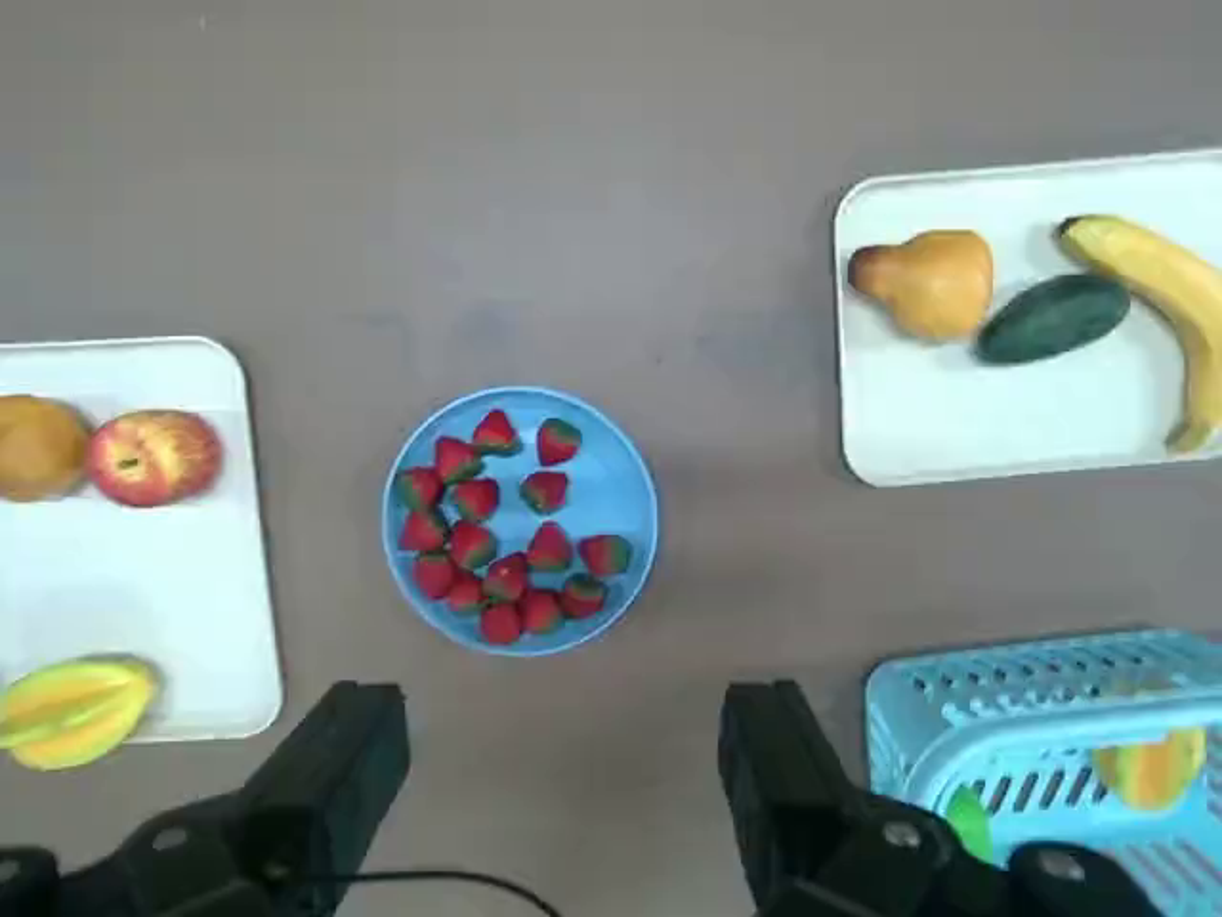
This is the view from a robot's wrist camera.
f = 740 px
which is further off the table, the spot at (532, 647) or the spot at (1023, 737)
It's the spot at (1023, 737).

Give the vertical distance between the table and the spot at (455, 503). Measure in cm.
It's 3.2 cm up.

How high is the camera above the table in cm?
It's 54.5 cm up.

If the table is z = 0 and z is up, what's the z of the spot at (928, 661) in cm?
Its height is 1.6 cm.

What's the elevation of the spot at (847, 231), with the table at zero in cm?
It's 0.0 cm up.

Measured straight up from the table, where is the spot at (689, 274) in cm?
It's 0.0 cm up.

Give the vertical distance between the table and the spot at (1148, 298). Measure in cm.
Its height is 1.8 cm.

